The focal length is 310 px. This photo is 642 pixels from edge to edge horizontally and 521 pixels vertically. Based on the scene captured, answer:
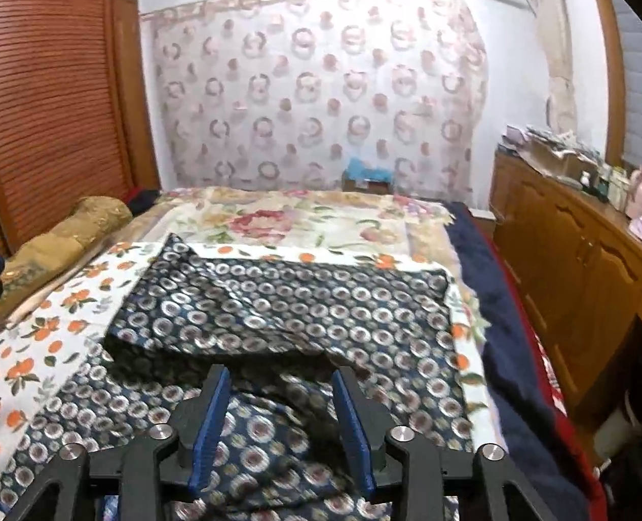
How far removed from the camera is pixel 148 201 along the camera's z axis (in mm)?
1282

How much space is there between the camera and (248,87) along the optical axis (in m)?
1.854

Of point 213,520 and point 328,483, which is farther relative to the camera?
point 328,483

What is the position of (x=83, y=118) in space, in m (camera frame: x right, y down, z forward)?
(-0.920, -0.617, 0.902)

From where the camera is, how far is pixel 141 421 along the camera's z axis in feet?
0.570

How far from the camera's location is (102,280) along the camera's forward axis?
0.362 metres

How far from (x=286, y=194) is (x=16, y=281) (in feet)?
4.092

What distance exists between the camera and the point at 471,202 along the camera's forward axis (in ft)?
6.600

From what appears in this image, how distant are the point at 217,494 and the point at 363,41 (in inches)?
86.01

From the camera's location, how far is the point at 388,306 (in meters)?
0.282

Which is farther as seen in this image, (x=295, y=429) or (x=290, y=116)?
(x=290, y=116)

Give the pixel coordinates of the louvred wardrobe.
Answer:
(10, 110)

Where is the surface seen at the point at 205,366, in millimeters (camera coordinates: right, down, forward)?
(-83, 77, 208)

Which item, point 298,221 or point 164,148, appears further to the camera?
point 164,148

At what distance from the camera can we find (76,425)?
0.506 feet

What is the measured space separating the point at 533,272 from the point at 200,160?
229.2 cm

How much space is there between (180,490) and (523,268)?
188.8cm

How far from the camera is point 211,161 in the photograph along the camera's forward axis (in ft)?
7.002
